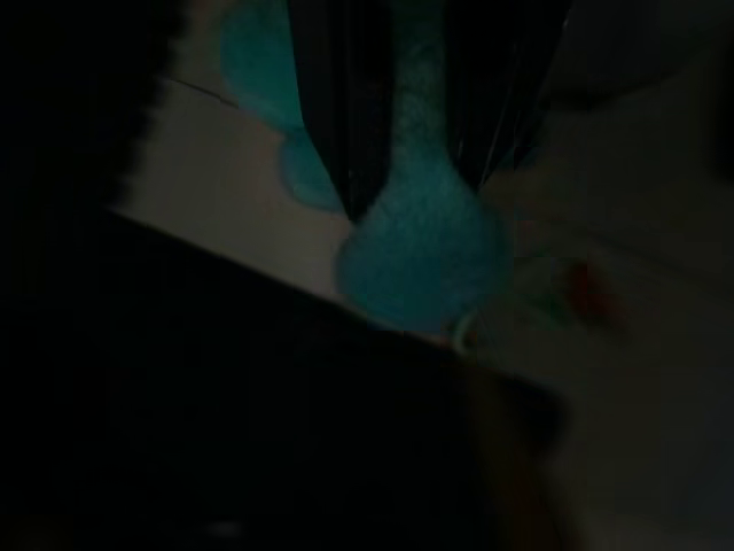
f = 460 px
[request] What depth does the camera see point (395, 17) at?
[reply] 6.8 cm
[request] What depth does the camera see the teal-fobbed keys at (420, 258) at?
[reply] 7.5 cm
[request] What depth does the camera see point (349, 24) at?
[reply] 6.4 cm
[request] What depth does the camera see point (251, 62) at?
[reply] 9.3 cm
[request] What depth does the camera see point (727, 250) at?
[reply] 73.0 cm
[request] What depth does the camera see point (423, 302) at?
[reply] 8.0 cm
